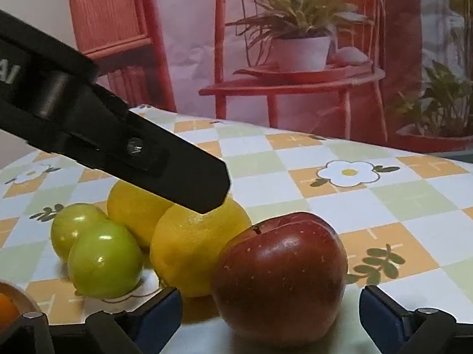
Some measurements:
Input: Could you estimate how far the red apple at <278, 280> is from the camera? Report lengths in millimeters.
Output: 140 millimeters
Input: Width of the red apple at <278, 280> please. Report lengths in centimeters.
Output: 5.5 centimeters
